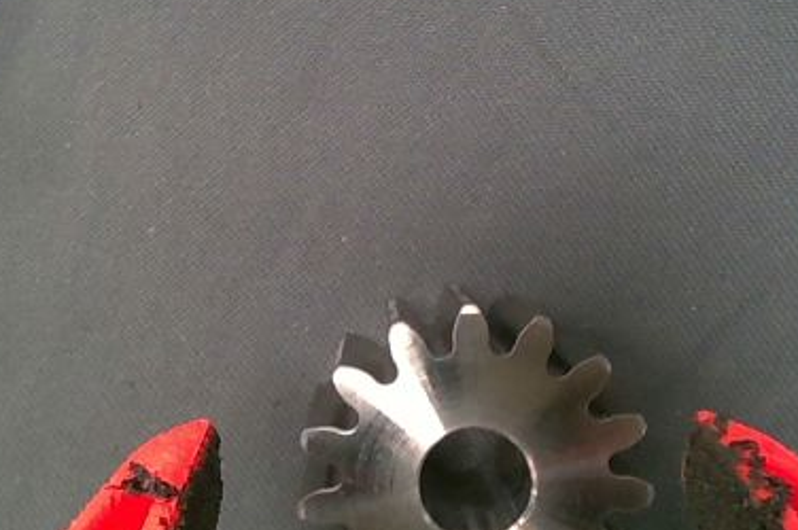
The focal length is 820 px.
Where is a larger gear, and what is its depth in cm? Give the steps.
Location: (472, 488)
Endpoints: (332, 478), (633, 478)
Size in pixels = 633 - 332 = 301 px
Physical size ≈ 3.9 cm
Distance from the camera = focal length * physical size / size in pixels = 820 * 3.9 / 301 = 10.6 cm
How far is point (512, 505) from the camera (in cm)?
10.5
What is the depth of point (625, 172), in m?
0.14
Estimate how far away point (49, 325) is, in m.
0.14
